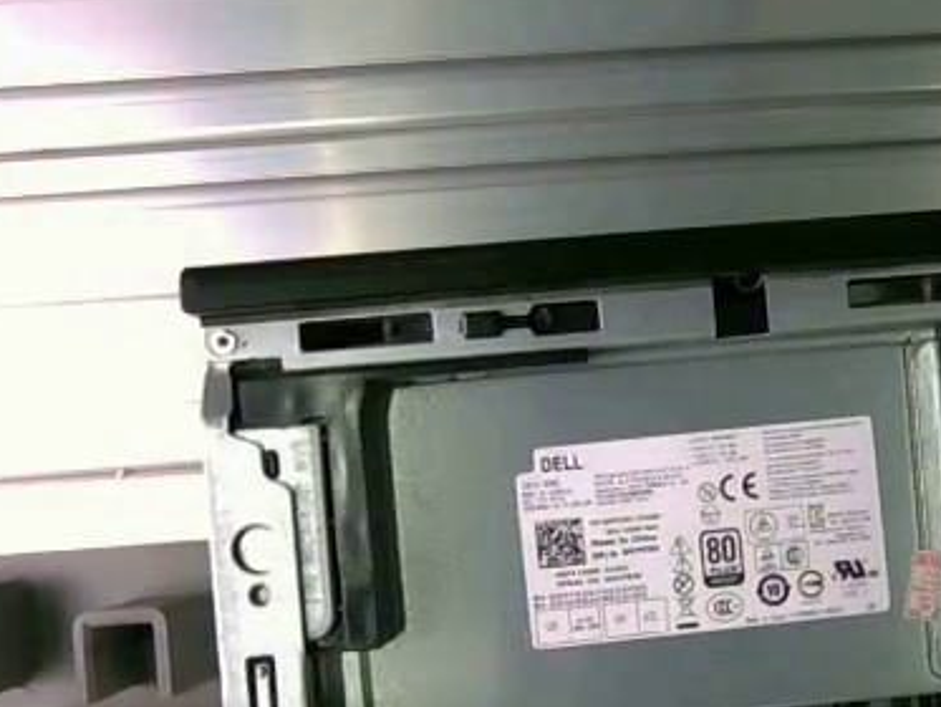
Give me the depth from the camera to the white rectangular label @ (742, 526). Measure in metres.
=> 0.215 metres
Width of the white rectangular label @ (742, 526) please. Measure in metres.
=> 0.042 metres
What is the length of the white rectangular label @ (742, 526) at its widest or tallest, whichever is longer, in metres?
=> 0.076 metres
